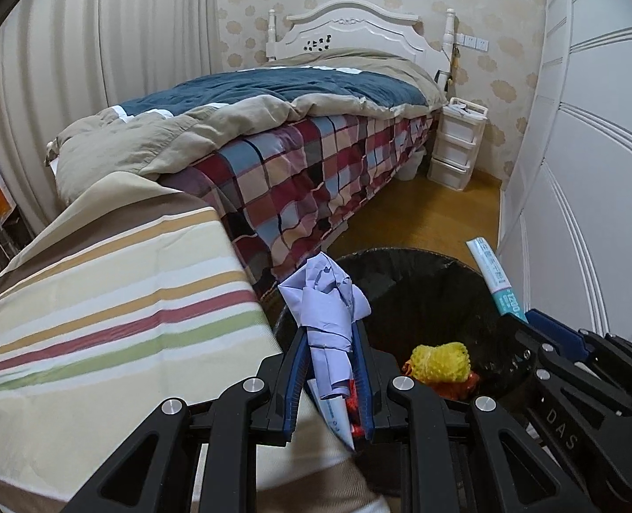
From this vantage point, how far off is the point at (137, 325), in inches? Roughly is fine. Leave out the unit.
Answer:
6
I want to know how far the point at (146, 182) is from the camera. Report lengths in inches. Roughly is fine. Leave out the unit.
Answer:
10
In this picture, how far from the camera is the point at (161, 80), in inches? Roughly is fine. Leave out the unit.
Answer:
58
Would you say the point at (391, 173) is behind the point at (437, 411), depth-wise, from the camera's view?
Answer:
yes
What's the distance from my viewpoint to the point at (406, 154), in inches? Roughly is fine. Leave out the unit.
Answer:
48
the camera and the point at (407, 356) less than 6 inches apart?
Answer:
no
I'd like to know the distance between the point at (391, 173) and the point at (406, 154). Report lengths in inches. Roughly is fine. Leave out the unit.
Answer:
8
